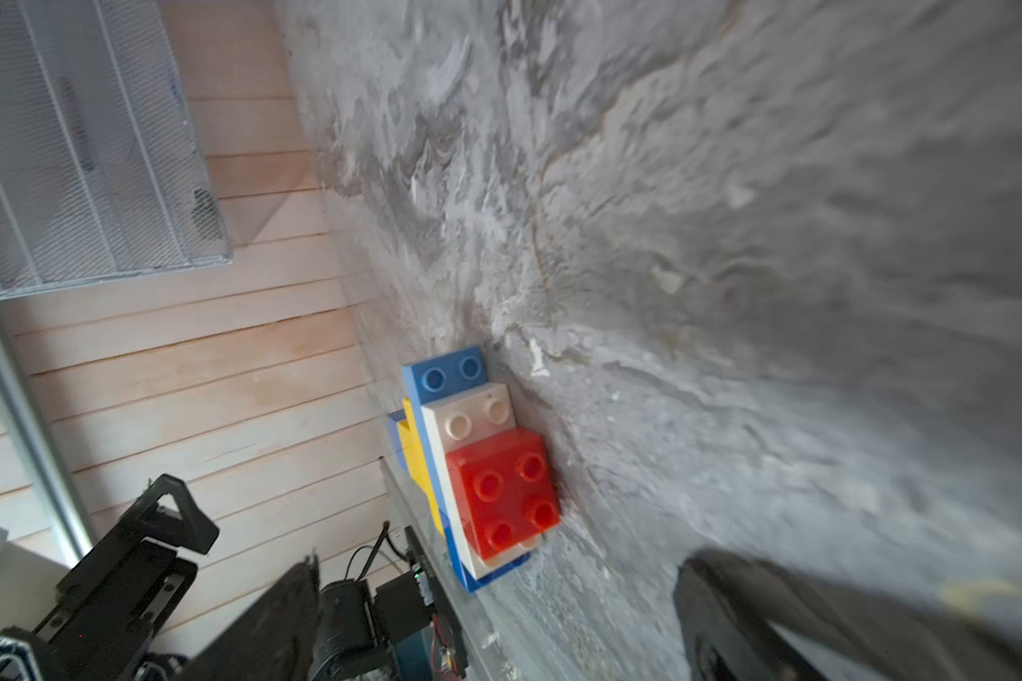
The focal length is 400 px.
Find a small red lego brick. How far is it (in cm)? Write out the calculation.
Pixel: (500, 475)
Edge pixels: (457, 505), (550, 480)
Apparent size = √((550 - 457)² + (505 - 480)²) = 96 px
True size ≈ 3.4 cm
Distance = focal length · true size / apparent size = 400 · 3.4 / 96 = 14.2 cm
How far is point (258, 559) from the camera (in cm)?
69.3
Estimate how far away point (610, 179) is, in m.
0.087
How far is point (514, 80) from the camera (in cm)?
10.8
